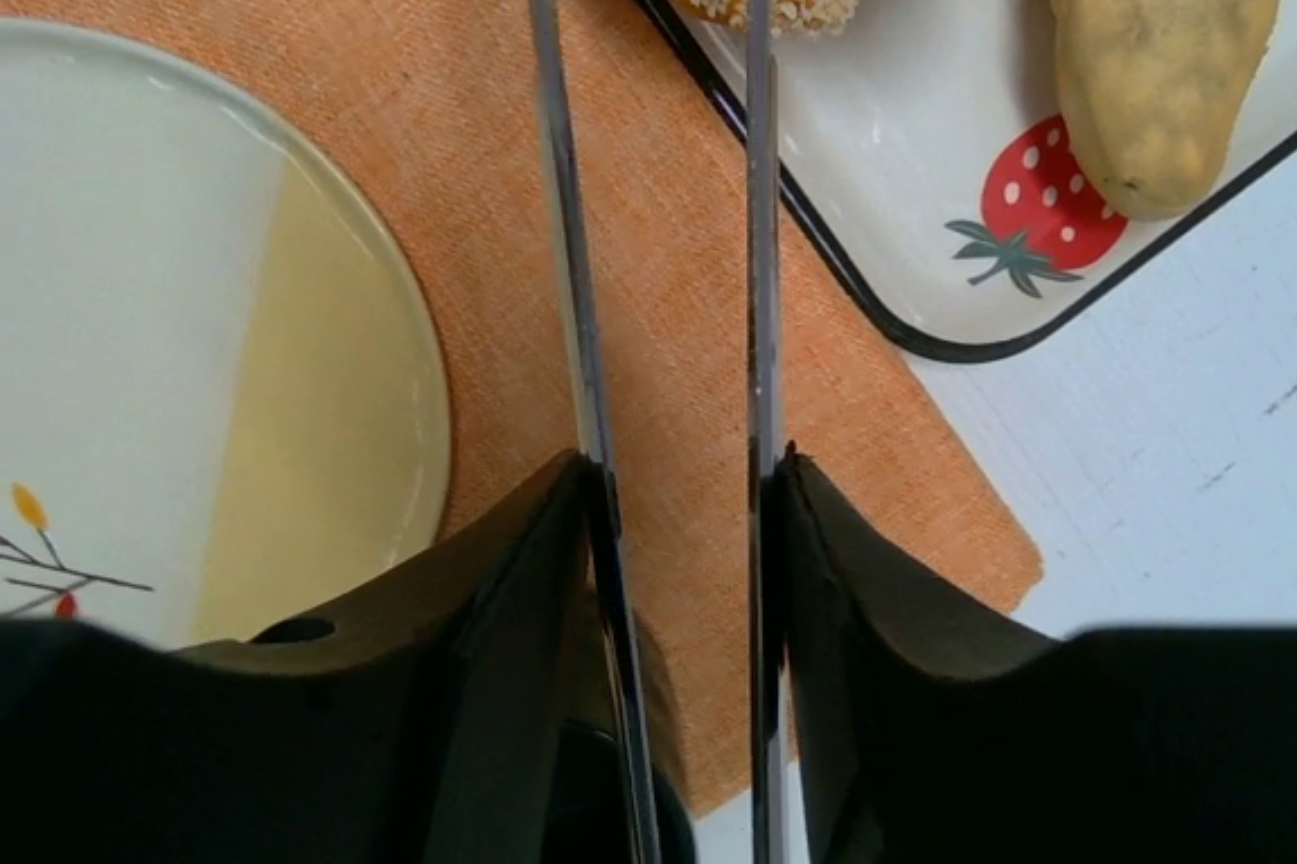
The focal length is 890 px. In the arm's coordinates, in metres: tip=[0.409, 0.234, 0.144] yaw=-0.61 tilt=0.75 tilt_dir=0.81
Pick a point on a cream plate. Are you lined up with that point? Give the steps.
Cream plate: at (228, 420)
Going straight down, the gripper lands at: (650, 373)
Offset right in the image ≈ -0.119 m
Offset up in the image ≈ -0.013 m
Image right, in the arm's axes = (cos(yaw), sin(yaw)) = (cos(-0.61), sin(-0.61)) = (0.820, -0.573)
Image up, in the arm's axes = (-sin(yaw), cos(yaw)) = (0.573, 0.820)
Move = offset right × image right + offset up × image up = -0.119 × (0.820, -0.573) + (-0.013) × (0.573, 0.820) = (-0.105, 0.058) m
New position = tip + move = (0.409, 0.234) + (-0.105, 0.058) = (0.304, 0.292) m
Distance to move = √((-0.105)² + 0.058²) = 0.120 m
Lined up (within 0.02 m)? 0.120 ≥ 0.02, so no
